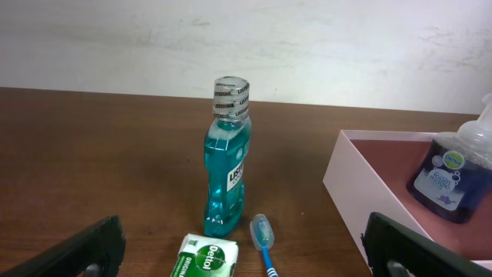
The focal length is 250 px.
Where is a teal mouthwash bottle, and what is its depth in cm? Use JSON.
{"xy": [227, 157], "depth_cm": 22.3}
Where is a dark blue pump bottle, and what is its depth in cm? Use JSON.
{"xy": [453, 173], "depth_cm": 31.6}
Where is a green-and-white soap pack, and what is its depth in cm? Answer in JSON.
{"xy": [204, 260], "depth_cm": 22.6}
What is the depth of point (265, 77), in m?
0.603
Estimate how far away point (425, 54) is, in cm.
60.0
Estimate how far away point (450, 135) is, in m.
0.335
